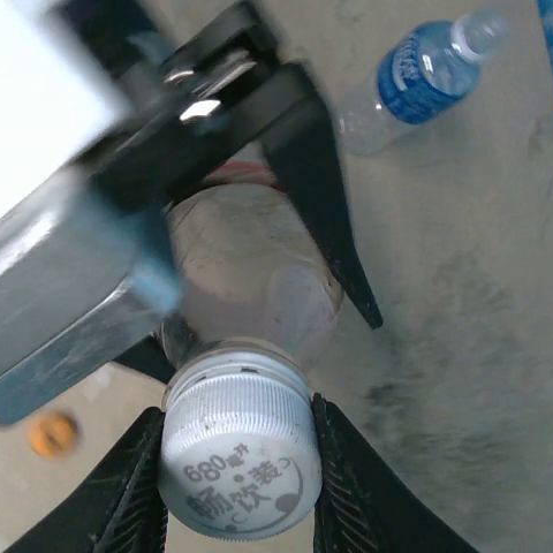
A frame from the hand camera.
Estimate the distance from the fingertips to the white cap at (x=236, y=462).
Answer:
1.9 centimetres
